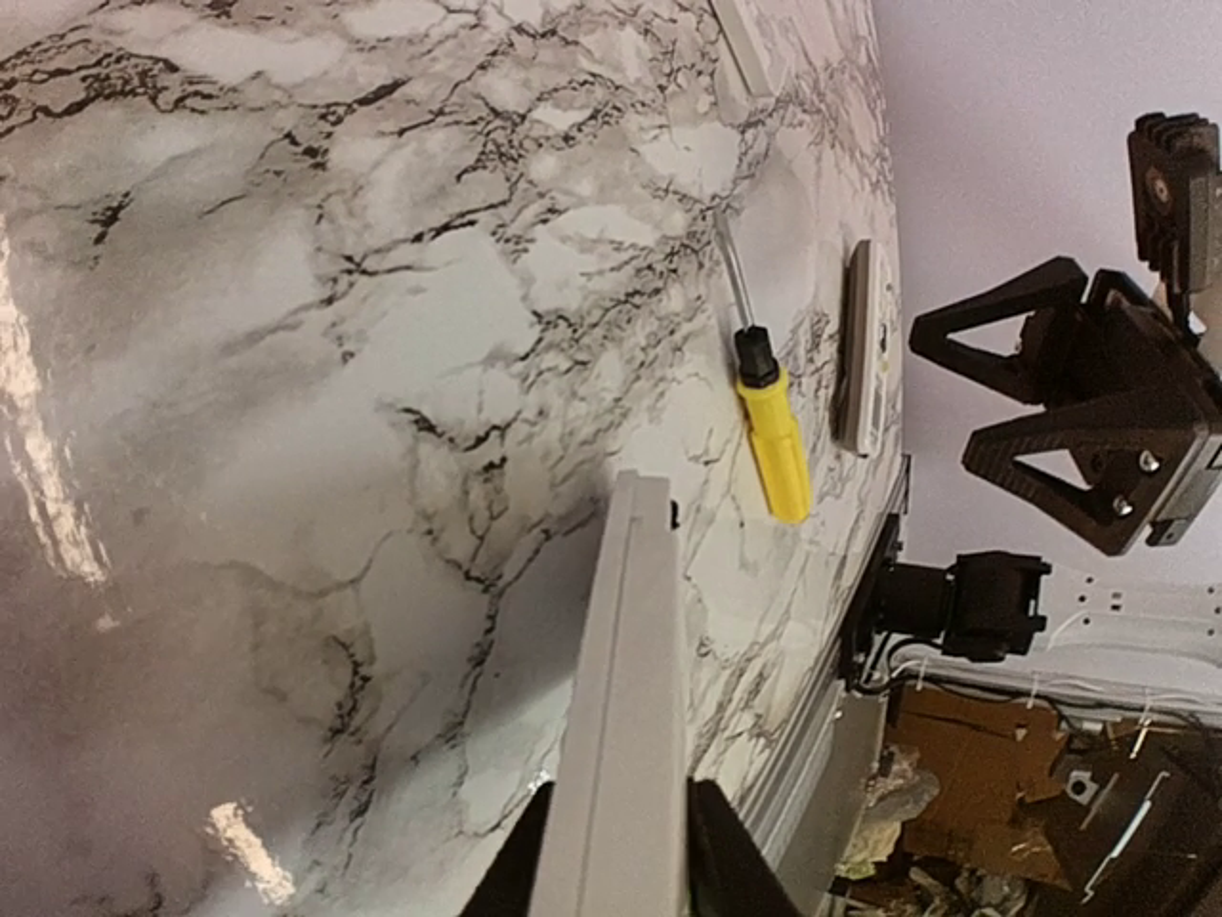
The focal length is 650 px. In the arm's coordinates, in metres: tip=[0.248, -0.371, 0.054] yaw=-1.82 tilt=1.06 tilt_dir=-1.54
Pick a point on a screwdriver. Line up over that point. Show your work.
Screwdriver: at (760, 386)
Going straight down, the gripper lands at: (427, 725)
Gap right in the image ≈ 0.143 m
Gap up in the image ≈ 0.057 m
Image right, in the arm's axes = (cos(yaw), sin(yaw)) = (cos(-1.82), sin(-1.82)) = (-0.247, -0.969)
Image up, in the arm's axes = (-sin(yaw), cos(yaw)) = (0.969, -0.247)
Move = gap right · image right + gap up · image up = 0.143 · (-0.247, -0.969) + 0.057 · (0.969, -0.247) = (0.020, -0.153) m
New position = tip + move = (0.248, -0.371) + (0.020, -0.153) = (0.268, -0.524) m
Distance to move = √(0.020² + (-0.153)²) = 0.154 m
Lined up to begin with (within 0.02 m)? 0.154 ≥ 0.02, so no
